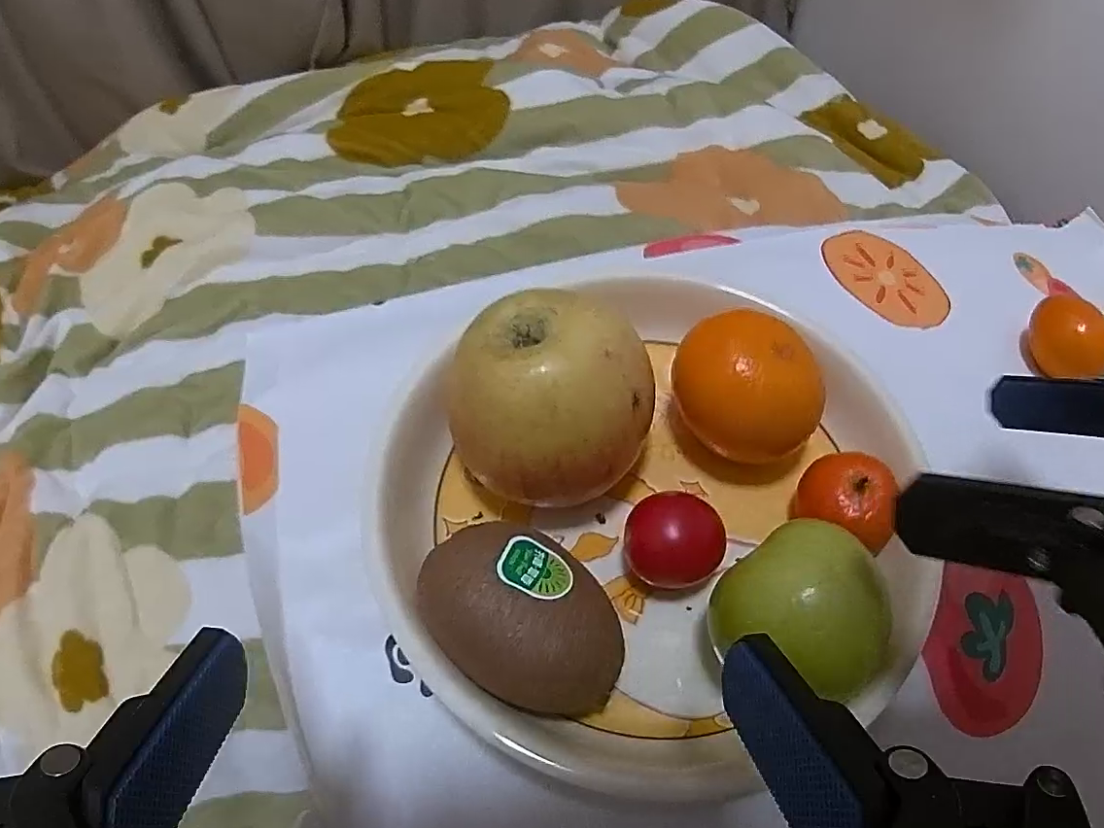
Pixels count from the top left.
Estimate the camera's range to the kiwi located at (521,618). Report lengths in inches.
5.9 in
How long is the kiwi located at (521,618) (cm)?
6.4 cm
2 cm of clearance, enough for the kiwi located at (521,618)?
nope
